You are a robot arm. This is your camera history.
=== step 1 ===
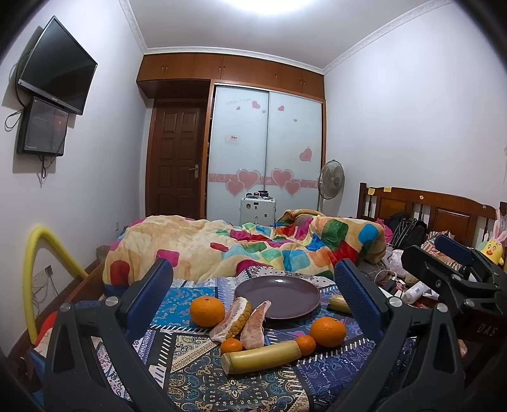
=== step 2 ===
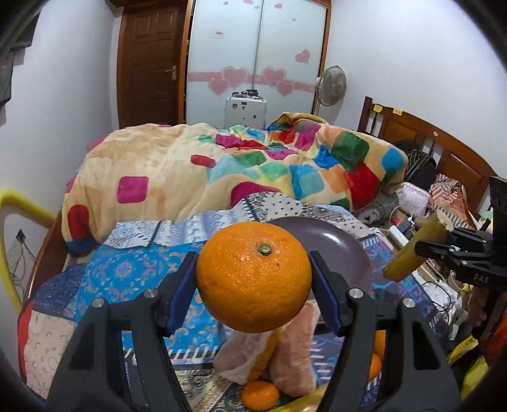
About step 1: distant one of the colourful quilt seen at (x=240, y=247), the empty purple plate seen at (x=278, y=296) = The colourful quilt
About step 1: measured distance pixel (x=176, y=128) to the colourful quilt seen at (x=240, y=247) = 2.46 m
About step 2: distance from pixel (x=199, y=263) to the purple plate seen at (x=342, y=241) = 0.27 m
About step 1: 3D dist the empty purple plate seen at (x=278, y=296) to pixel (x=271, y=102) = 2.35 m
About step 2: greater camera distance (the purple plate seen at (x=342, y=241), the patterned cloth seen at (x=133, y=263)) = The purple plate
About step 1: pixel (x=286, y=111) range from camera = 2.27 m
